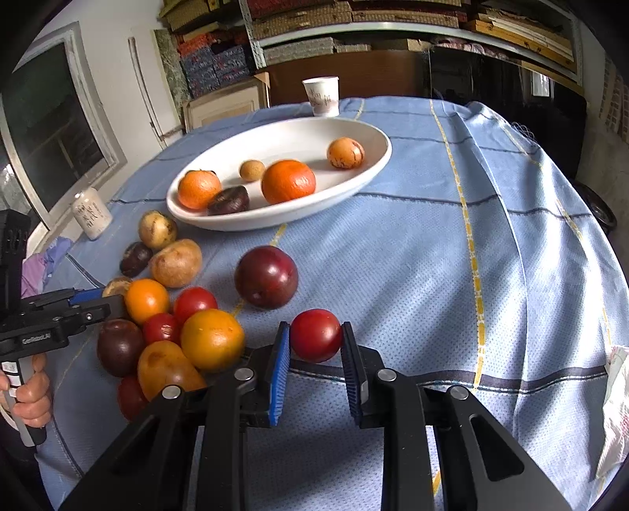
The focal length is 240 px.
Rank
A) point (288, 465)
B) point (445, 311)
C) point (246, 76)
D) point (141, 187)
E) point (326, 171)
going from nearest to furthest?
point (288, 465) < point (445, 311) < point (326, 171) < point (141, 187) < point (246, 76)

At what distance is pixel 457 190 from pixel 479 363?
0.584ft

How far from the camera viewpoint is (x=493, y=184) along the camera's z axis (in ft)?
0.605

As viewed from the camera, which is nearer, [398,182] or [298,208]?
[298,208]

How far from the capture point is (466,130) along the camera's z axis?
287 mm

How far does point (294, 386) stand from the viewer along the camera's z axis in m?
0.121

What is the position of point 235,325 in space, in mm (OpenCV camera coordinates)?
(-45, 32, 126)

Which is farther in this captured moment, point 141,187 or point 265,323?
point 141,187

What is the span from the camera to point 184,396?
0.062m

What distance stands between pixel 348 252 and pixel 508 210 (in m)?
0.172

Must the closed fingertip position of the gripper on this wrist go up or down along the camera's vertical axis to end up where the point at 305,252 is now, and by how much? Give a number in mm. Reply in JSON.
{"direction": "up", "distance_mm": 49}

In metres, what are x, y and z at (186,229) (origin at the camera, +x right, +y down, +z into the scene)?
(-0.143, -0.043, 0.239)

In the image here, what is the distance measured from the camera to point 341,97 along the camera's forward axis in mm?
1034

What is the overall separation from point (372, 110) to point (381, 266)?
0.427m

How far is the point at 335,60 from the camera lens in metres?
0.889

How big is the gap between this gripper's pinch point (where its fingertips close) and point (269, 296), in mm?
36

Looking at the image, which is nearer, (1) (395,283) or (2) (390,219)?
(1) (395,283)

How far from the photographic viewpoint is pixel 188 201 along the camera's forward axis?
0.682 feet

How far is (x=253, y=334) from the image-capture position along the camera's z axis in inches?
5.78

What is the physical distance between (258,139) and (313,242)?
0.237 meters

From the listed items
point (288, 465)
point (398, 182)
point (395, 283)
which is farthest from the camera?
point (398, 182)

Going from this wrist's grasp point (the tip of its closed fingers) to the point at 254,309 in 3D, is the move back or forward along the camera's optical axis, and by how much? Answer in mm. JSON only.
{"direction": "forward", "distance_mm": 30}

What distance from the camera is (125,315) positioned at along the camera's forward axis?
143mm

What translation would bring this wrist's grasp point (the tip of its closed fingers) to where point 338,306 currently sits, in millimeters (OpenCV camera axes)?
(13, -13, 22)

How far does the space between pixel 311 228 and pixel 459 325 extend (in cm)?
13.7

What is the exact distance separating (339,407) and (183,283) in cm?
14.4

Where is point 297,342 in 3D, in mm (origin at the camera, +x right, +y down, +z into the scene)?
(-9, 36, 113)
